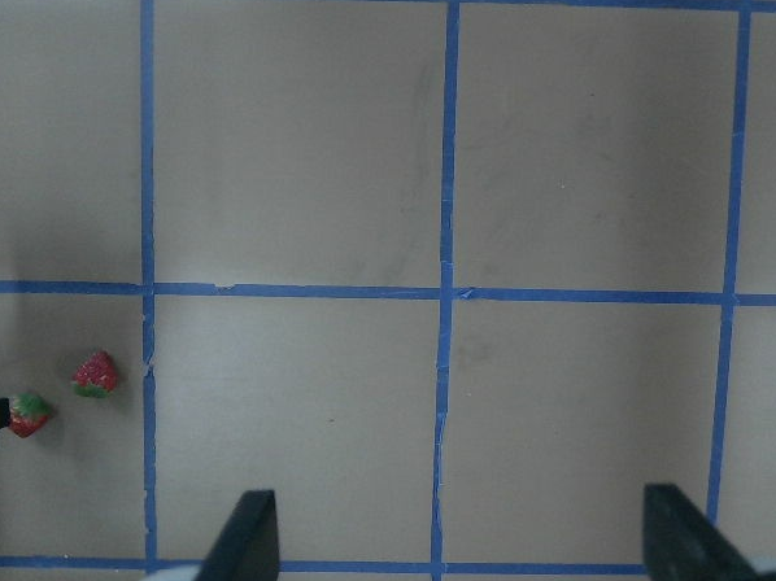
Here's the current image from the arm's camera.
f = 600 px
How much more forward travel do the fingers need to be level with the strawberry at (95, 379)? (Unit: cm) About 31 cm along the axis.
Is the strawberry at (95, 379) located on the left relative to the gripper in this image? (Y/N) Y
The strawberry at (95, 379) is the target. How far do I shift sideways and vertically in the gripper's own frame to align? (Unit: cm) It's 26 cm to the left and 5 cm down.
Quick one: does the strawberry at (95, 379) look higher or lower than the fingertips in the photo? In the photo, the strawberry at (95, 379) appears higher than the fingertips.
